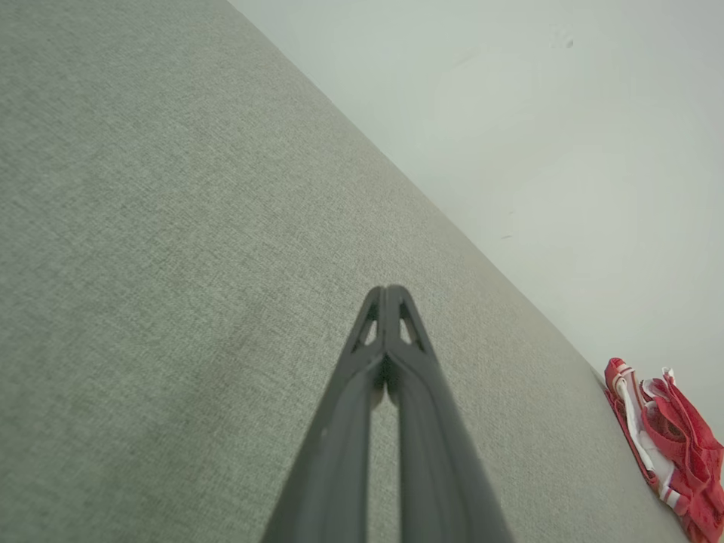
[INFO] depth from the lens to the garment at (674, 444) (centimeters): 38.8
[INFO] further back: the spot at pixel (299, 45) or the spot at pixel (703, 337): spot at pixel (703, 337)
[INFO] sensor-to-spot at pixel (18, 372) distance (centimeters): 10.4
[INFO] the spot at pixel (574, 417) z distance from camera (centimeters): 33.4
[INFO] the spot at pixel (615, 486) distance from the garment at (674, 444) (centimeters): 13.8
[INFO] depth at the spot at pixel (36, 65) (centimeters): 15.2
